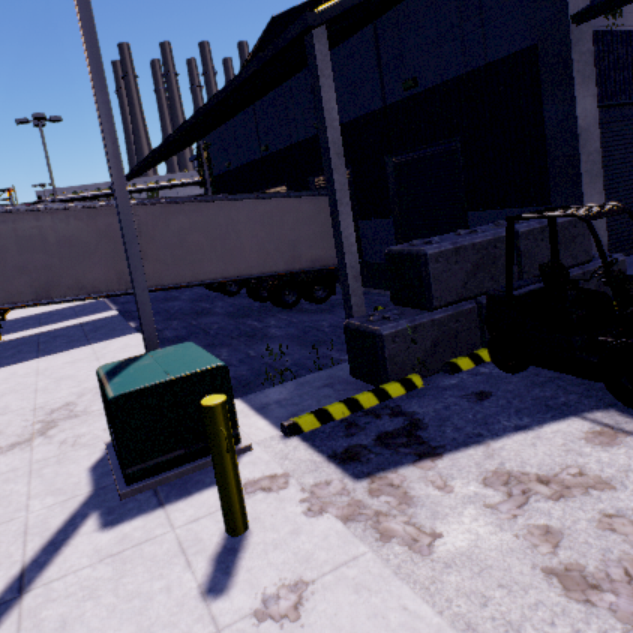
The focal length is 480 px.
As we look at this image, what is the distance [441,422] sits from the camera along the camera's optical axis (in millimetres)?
6094

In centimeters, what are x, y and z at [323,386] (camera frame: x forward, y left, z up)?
(790, -7, -108)

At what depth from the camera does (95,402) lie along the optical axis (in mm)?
7812

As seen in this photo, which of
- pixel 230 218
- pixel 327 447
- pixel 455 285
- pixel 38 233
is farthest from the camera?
pixel 230 218

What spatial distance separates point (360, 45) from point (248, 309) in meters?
9.63

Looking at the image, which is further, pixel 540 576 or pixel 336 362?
pixel 336 362

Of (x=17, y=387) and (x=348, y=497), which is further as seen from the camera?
(x=17, y=387)

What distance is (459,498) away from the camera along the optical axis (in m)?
4.67

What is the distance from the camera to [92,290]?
13.3m

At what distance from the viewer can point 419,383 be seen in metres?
7.16

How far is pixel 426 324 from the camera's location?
296 inches

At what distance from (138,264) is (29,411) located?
144 inches

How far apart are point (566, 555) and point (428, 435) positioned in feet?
6.62

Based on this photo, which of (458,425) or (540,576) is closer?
(540,576)

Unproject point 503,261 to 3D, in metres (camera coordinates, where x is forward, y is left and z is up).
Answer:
(8.20, -3.02, 0.94)

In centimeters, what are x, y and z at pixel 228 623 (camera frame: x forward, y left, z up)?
(341, 61, -205)

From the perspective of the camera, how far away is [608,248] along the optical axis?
11.6 metres

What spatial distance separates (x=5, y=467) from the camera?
235 inches

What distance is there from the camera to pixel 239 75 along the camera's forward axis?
29.8 feet

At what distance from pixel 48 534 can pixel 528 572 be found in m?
4.11

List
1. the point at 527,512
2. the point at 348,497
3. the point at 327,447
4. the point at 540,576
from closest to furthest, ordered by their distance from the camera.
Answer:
the point at 540,576, the point at 527,512, the point at 348,497, the point at 327,447

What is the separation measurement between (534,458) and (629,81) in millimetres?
10050

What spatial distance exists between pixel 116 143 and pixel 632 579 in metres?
6.61
